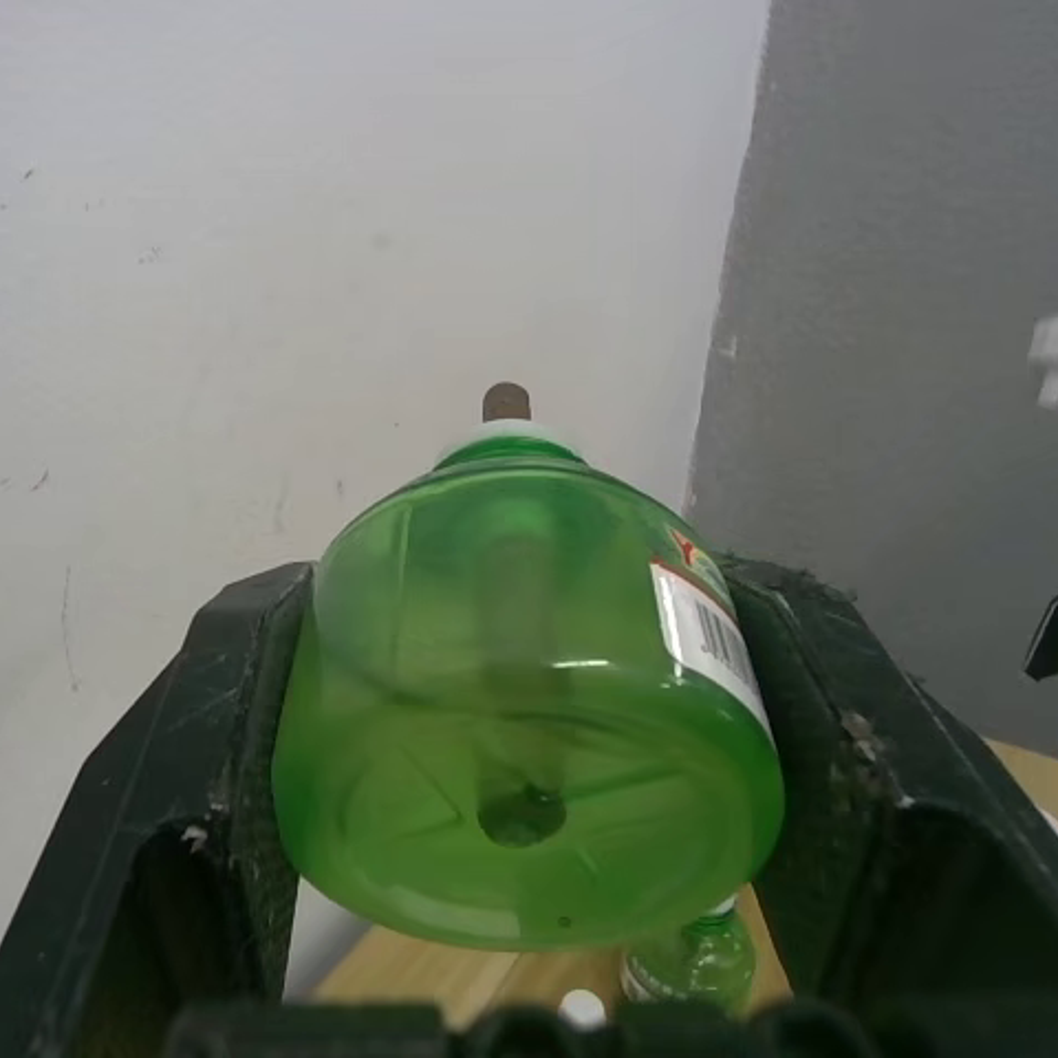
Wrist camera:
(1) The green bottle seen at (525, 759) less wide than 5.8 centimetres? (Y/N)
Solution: Y.
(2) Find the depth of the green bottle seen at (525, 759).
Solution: About 7.1 centimetres.
